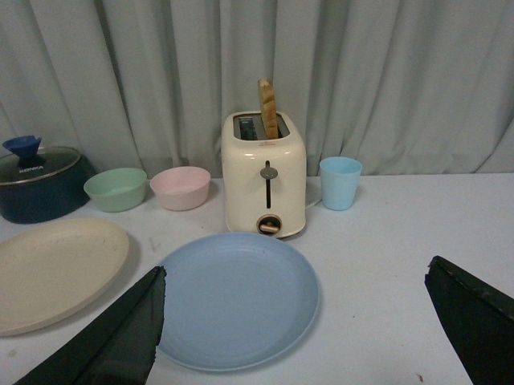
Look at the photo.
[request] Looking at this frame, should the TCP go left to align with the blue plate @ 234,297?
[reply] Yes
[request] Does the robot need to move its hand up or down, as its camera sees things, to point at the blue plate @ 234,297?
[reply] Down
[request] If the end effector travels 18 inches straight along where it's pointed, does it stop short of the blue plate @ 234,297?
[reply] No
